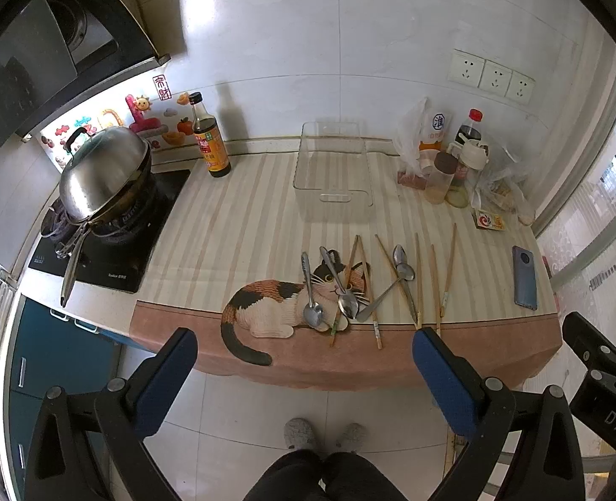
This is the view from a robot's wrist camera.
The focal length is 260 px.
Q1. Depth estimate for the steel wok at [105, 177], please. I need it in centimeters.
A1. 40.6 centimeters or so.

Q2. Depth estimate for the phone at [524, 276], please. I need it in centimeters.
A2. 42.2 centimeters or so.

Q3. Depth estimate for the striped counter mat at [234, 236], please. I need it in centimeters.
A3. 52.1 centimeters or so.

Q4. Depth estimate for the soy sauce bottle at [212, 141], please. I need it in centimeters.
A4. 53.0 centimeters or so.

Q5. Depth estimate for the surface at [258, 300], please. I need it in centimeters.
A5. 44.5 centimeters or so.

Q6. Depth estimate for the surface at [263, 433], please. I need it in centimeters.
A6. 89.7 centimeters or so.

